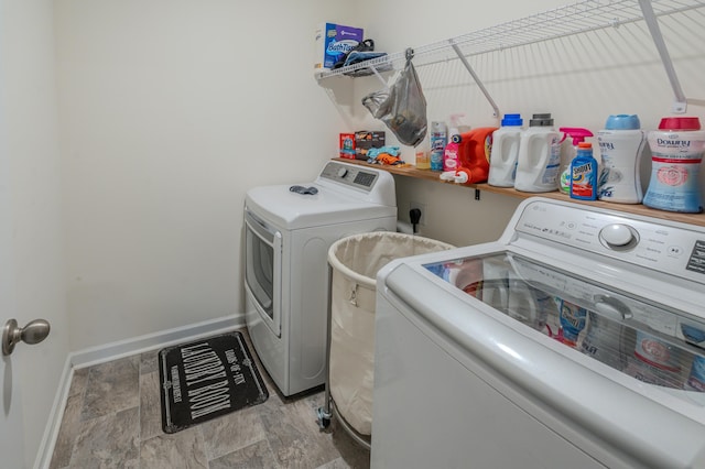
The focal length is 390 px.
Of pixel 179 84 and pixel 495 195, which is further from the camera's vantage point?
pixel 179 84

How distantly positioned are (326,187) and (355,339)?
1.13 meters

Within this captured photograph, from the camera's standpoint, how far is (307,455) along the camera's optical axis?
5.23 feet

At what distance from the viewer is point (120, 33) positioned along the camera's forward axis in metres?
1.95

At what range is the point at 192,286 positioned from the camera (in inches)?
93.0

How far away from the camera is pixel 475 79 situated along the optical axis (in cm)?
158

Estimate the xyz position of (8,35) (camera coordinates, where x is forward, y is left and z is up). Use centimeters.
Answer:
(124, 111, 64)

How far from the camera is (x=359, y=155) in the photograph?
2.39 meters

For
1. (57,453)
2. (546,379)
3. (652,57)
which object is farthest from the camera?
(57,453)

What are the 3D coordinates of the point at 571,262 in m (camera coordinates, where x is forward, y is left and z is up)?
(1.02, -0.58, -0.07)

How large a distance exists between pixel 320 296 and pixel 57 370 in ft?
4.19

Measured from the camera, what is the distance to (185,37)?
6.84 ft

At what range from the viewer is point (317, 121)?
2525 millimetres

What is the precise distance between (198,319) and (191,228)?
0.59 m

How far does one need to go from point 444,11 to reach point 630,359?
67.2 inches

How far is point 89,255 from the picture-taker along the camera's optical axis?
6.79 ft

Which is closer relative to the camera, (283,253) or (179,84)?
(283,253)

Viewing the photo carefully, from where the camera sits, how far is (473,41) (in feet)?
5.15

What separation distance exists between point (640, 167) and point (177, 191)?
7.06ft

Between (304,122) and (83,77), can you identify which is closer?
(83,77)

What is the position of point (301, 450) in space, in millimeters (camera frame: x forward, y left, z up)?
(1616, 215, -908)

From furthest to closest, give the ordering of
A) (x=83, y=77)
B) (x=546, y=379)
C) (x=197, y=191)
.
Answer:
(x=197, y=191)
(x=83, y=77)
(x=546, y=379)

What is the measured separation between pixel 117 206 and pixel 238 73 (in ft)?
3.31
